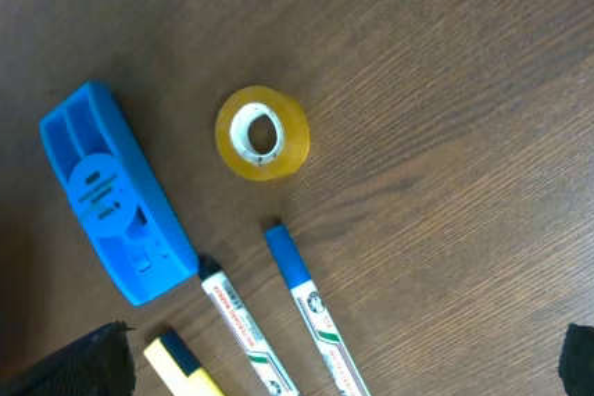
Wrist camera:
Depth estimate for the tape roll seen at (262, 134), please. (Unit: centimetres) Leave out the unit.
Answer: 28.5
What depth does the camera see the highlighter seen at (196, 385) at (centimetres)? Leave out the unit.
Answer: 29.4
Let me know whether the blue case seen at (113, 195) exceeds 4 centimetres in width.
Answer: yes
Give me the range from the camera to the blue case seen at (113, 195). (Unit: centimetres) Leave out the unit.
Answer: 28.6
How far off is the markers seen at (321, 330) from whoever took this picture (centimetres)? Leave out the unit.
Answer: 26.8
